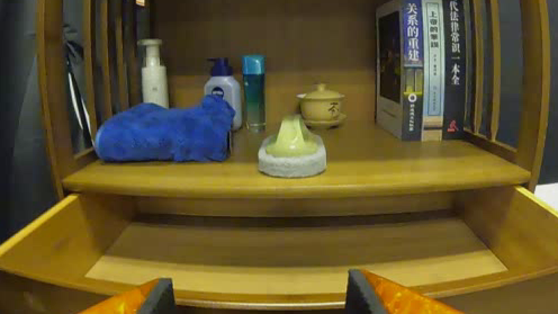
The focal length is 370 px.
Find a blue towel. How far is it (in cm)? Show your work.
Location: (151, 133)
Opposite edges: (100, 128), (231, 128)
Size in the image = 231 - 100 = 131 px
Actual size ≈ 16.3 cm
Distance = focal length * actual size / size in the image = 370 * 16.3 / 131 = 46.0 cm
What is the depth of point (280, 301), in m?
0.187
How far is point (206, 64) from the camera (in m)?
0.697
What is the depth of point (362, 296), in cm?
12.2
